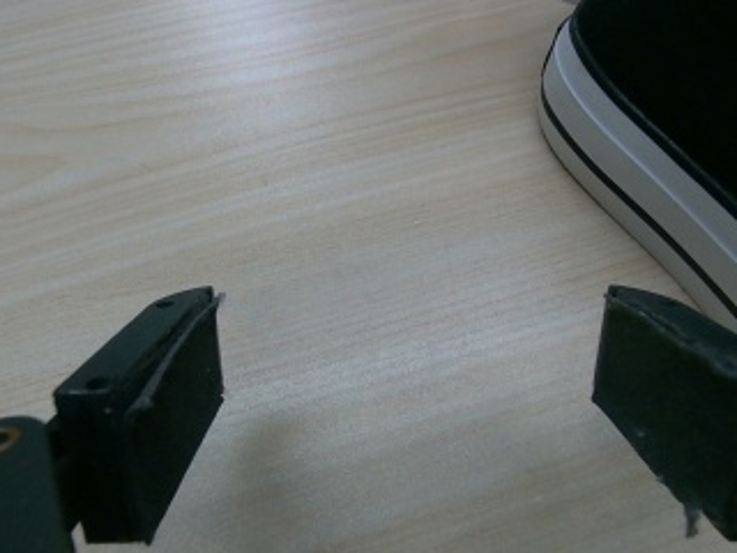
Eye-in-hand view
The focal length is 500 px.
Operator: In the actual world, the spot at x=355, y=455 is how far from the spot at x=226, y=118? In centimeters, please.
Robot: 12.4 centimeters
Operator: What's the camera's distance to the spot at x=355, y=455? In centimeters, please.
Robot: 12.0 centimeters
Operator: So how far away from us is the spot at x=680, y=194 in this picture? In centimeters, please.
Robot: 13.1 centimeters
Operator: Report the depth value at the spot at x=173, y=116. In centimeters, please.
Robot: 17.8 centimeters
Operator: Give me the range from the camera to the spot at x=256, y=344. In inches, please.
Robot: 5.3 inches
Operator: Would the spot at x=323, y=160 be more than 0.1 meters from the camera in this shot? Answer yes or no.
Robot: yes
